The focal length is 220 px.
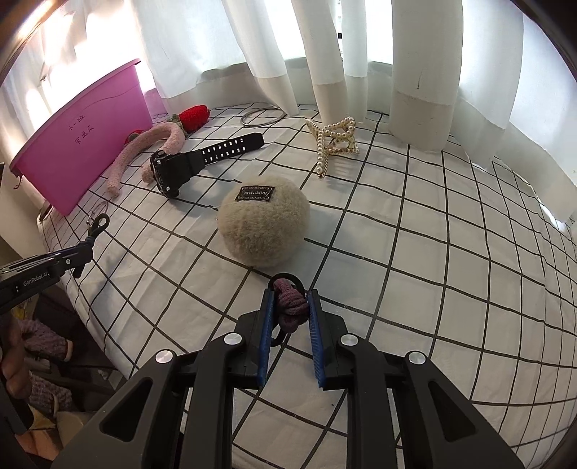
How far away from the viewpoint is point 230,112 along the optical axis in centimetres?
35.1

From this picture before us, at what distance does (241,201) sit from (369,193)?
118 millimetres

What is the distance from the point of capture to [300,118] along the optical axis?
290mm

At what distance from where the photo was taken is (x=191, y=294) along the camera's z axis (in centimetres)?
15.9

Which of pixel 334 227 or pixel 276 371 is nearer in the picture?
pixel 276 371

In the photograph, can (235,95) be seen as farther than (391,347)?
Yes

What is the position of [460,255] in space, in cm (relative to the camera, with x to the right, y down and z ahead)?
(14.3, 0.7, 14.6)

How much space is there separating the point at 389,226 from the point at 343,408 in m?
0.14

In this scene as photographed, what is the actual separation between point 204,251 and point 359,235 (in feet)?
0.42

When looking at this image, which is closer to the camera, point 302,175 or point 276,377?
point 276,377

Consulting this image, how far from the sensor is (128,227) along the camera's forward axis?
0.701ft

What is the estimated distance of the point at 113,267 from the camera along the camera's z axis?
184 mm

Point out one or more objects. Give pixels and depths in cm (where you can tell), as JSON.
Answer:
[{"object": "black ring", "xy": [288, 301]}, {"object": "beige fluffy ball", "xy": [265, 224], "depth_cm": 13.6}]

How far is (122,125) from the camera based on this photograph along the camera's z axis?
0.32 m

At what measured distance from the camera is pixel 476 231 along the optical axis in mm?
155

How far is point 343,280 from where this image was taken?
5.96 inches

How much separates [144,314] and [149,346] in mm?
29

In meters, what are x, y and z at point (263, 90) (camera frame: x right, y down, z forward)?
(-0.041, -0.248, 0.288)
